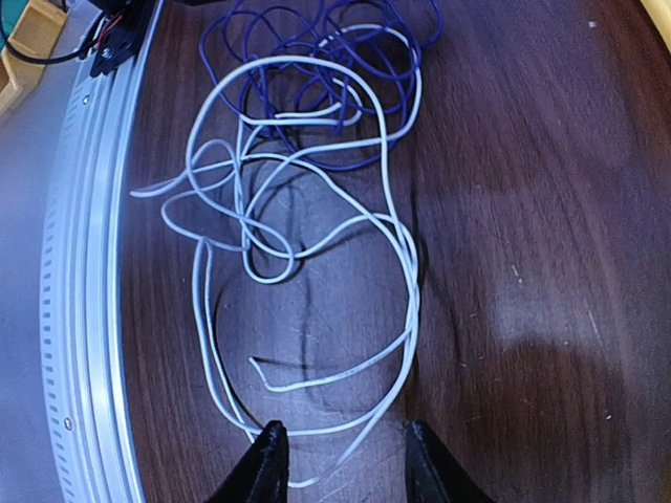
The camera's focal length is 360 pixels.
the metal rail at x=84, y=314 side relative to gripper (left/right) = Left
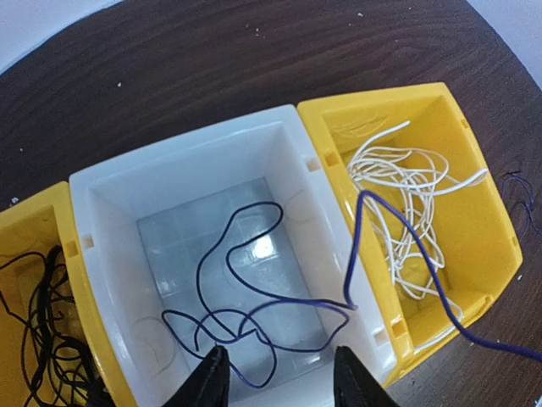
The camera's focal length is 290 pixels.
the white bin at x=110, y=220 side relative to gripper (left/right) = Left
